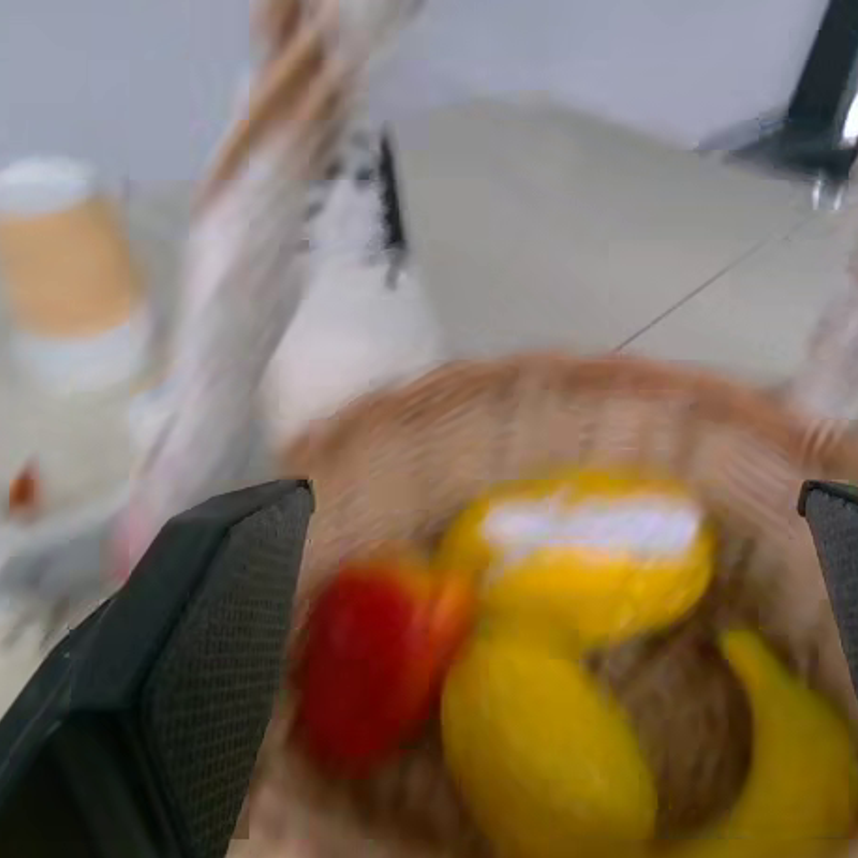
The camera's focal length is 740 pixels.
[request] I'd like the real length of the paper cup, please. (in mm) Reply in plain English.
[reply] Maybe 122 millimeters.
[request] How far away does the paper cup sit from the point where this was shot in mm? Reply in plain English.
[reply] The paper cup sits about 366 millimeters away.
